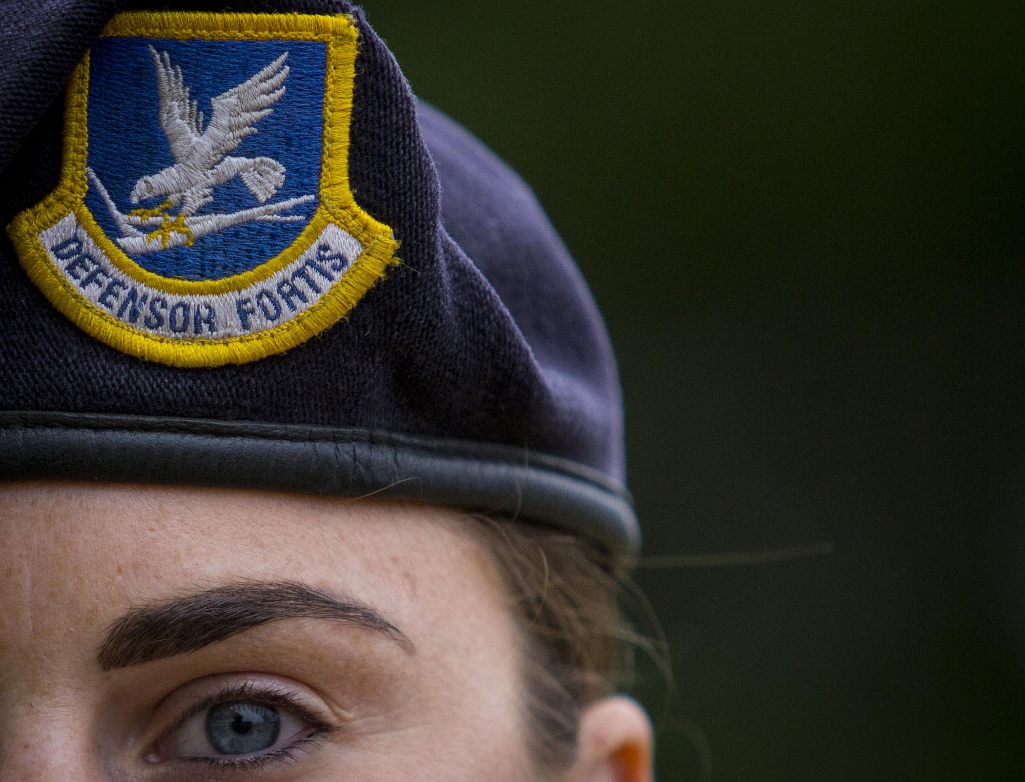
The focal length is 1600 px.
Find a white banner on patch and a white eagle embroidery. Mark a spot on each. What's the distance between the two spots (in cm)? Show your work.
White banner on patch: pixel (199, 307), depth: about 25.8 cm
White eagle embroidery: pixel (204, 161), depth: about 25.8 cm
Offset in the image plane: about 2.4 cm
Depth offset = 25.8 - 25.8 = 0.0 cm
Total distance = sqrt(offset in the image plane^2 + depth offset^2) = sqrt(2.4^2 + 0.0^2) = 2.4 cm
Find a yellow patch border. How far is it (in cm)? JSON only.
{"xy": [324, 214], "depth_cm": 25.8}
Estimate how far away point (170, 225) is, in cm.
25.7
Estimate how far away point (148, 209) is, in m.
0.258
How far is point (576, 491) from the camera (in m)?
0.313
